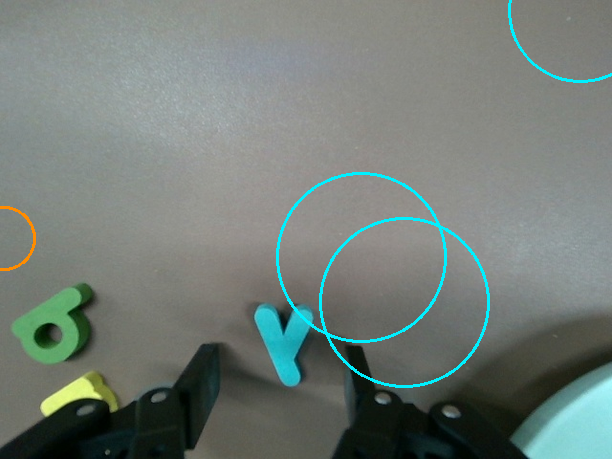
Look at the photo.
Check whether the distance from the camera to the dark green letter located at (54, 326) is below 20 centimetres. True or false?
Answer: true
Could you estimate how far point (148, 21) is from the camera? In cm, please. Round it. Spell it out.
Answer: fifteen centimetres
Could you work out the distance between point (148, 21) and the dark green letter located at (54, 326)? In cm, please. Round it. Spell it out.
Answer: thirteen centimetres
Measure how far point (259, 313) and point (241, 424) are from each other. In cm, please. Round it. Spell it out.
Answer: five centimetres
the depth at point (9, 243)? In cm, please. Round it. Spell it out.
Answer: fifteen centimetres
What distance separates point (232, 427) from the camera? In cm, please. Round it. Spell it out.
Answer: sixteen centimetres
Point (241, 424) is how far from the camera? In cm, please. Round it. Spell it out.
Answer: sixteen centimetres
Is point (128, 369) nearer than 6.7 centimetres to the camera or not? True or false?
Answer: false
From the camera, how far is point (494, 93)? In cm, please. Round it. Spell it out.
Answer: fifteen centimetres
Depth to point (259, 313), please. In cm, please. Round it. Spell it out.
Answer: fifteen centimetres
